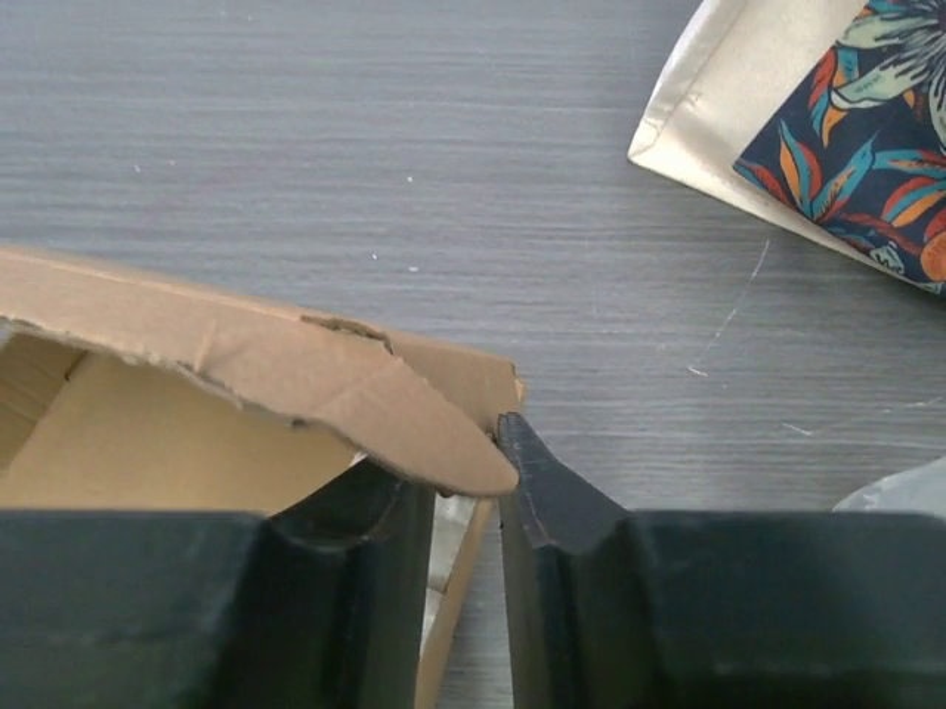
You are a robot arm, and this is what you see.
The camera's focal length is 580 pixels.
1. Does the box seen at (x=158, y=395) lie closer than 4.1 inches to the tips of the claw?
No
